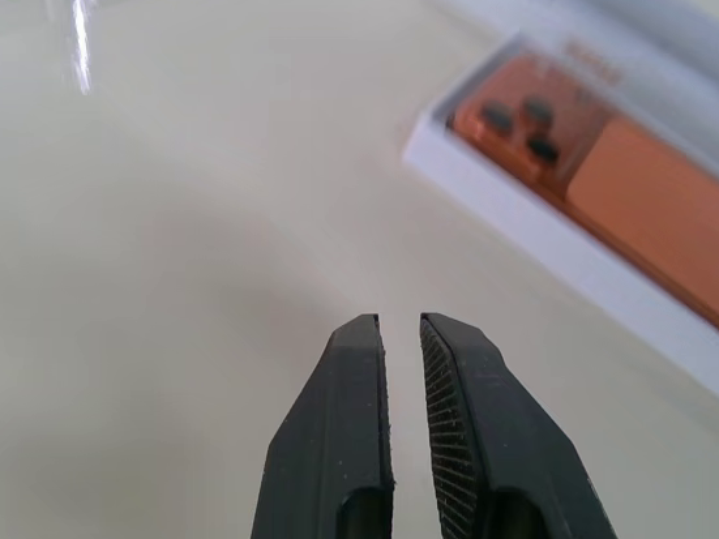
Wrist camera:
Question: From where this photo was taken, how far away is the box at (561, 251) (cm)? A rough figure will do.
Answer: 18 cm or so.

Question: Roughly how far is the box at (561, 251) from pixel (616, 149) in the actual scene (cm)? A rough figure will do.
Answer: It's about 5 cm.

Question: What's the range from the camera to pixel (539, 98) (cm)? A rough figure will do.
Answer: Maybe 20 cm.

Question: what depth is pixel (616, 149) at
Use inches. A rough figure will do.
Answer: It's about 8 in away.

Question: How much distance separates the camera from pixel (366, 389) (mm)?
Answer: Estimated at 69 mm.

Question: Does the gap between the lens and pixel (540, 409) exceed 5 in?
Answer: no

